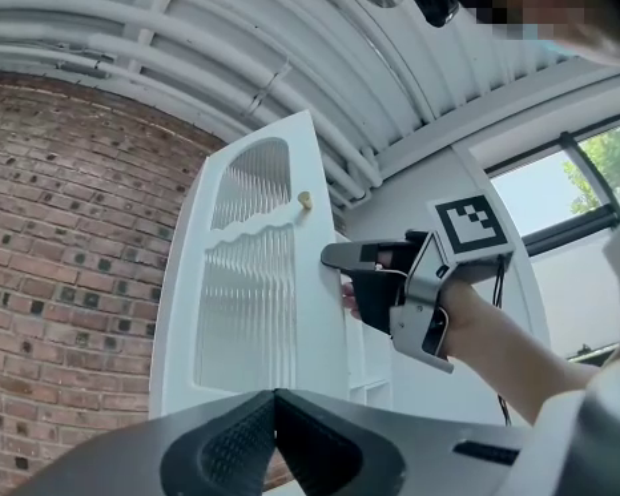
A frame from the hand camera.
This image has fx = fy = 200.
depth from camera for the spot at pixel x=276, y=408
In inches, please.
Around 3.1 in.
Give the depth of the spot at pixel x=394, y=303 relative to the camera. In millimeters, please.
The depth is 208 mm.
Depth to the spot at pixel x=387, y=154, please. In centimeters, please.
It's 160.0 cm away.
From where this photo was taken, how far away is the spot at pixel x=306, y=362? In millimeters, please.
I'd say 186 mm.
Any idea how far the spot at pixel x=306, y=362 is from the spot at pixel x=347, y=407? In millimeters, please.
The distance is about 127 mm.
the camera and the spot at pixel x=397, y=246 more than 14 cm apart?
yes
